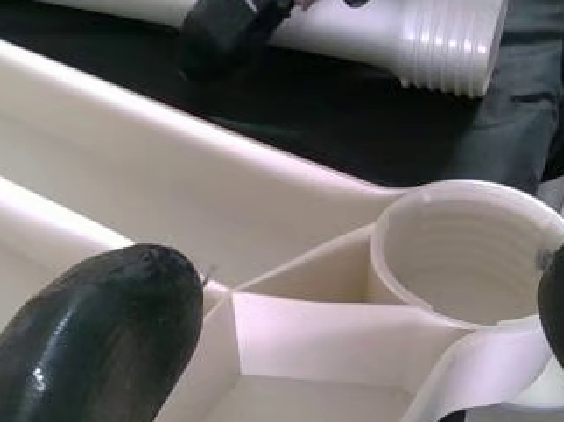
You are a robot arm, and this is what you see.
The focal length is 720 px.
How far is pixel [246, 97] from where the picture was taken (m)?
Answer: It's about 0.33 meters away.
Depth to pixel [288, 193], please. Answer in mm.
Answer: Around 233 millimeters.
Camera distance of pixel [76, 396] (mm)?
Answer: 65 millimeters or so.
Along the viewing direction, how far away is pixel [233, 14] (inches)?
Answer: 11 inches from the camera.
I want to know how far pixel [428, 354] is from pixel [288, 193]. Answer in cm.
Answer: Best guess: 7 centimeters.
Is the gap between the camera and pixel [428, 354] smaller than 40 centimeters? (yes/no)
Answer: Yes.
